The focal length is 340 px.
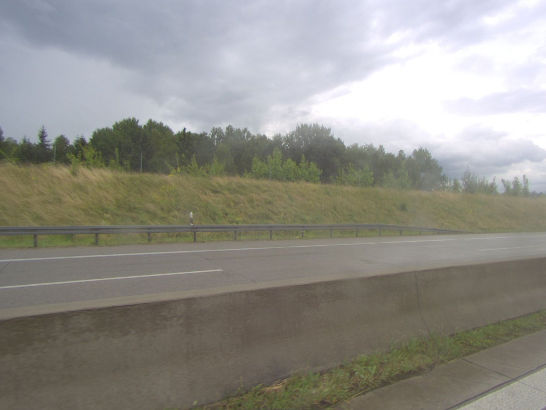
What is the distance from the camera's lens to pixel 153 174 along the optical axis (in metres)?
22.5

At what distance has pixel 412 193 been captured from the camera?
3480 cm

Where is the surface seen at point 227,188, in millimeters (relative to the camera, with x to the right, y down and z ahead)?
(-3206, -1140, 23946)

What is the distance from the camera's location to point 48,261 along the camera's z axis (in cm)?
884

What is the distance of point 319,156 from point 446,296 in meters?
67.4

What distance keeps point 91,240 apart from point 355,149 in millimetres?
68636

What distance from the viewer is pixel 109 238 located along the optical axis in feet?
51.2

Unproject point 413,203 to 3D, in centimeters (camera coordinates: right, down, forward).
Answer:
(1362, -15, 3243)

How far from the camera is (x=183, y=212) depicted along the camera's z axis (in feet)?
65.5

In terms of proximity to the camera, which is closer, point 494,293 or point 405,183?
point 494,293

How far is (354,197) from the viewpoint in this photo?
29197 mm

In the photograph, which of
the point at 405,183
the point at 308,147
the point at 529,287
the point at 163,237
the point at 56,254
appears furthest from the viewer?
the point at 308,147

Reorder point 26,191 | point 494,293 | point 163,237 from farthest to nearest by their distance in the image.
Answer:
point 26,191 → point 163,237 → point 494,293

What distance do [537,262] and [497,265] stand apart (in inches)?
49.7

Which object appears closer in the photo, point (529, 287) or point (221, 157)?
point (529, 287)

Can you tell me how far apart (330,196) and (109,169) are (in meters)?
16.6

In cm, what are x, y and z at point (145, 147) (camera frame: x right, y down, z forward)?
(-2337, -1016, 6207)

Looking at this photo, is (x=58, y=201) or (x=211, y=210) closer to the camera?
(x=58, y=201)

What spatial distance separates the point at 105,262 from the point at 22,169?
14.2 m

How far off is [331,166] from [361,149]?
38.2 feet

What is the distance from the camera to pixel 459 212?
3381 cm

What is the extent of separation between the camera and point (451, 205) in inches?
1354

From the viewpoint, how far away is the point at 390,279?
3.73 m
